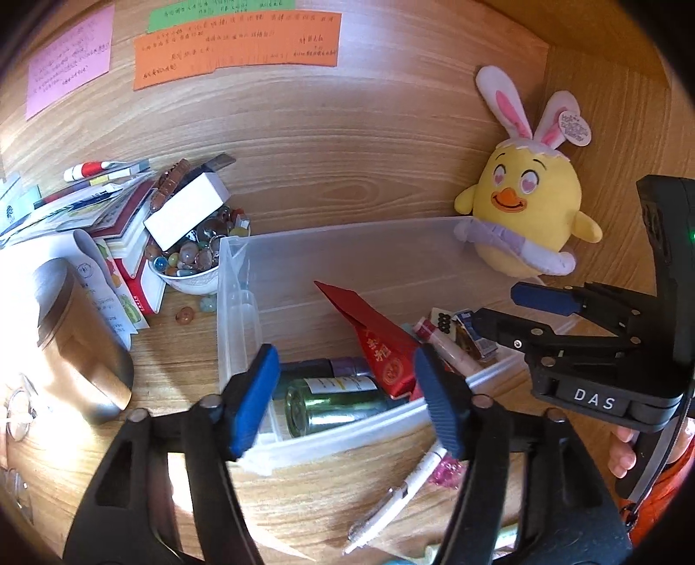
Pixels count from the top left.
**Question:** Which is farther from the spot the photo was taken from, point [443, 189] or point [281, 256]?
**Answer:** point [443, 189]

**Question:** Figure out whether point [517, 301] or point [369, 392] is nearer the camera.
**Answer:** point [369, 392]

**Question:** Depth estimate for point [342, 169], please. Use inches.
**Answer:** about 11.2 in

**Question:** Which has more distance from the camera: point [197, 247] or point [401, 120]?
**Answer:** point [401, 120]

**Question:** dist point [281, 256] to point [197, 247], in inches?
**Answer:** about 3.0 in

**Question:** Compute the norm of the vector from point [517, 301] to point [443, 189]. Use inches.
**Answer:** about 8.6 in

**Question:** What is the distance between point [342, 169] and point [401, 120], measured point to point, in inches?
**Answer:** about 3.5 in

